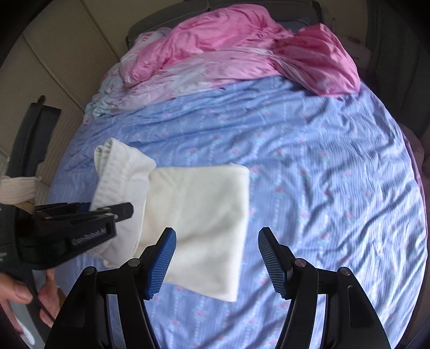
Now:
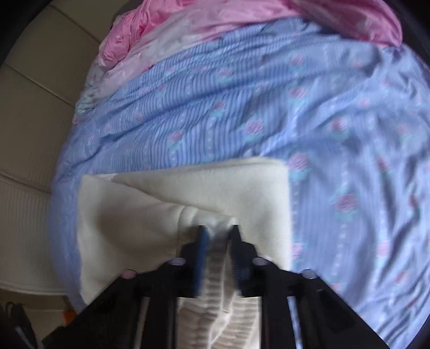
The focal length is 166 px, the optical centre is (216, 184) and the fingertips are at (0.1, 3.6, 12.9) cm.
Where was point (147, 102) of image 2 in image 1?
[173, 126]
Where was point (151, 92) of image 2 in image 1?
[174, 119]
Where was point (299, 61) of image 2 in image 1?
[267, 114]
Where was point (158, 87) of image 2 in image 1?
[180, 117]
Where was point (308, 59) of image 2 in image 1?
[273, 113]
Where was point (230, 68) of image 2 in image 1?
[226, 115]
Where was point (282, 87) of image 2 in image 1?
[253, 131]
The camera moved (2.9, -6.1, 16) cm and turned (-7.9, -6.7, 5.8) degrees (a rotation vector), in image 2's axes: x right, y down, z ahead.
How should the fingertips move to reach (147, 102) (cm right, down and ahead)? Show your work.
Same point in image 1: (173, 126)
Lens distortion: too large to triangulate
Depth ~ 23.4 cm
Right of the camera ~ -11.5 cm
Down from the camera ~ -13.7 cm
From the fingertips = (right, down, depth) - fingertips = (-11.5, -13.7, 23.4) - (0.1, 3.6, 12.9) = (-11.6, -17.3, 10.5) cm
Is that point where the fingertips would close? no
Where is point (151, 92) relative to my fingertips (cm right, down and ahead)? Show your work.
Same point in image 1: (174, 119)
Lens distortion: too large to triangulate
Depth ~ 24.0 cm
Right of the camera ~ -11.4 cm
Down from the camera ~ -16.1 cm
From the fingertips = (right, down, depth) - fingertips = (-11.4, -16.1, 24.0) - (0.1, 3.6, 12.9) = (-11.5, -19.7, 11.1) cm
Is that point where the fingertips would close? no
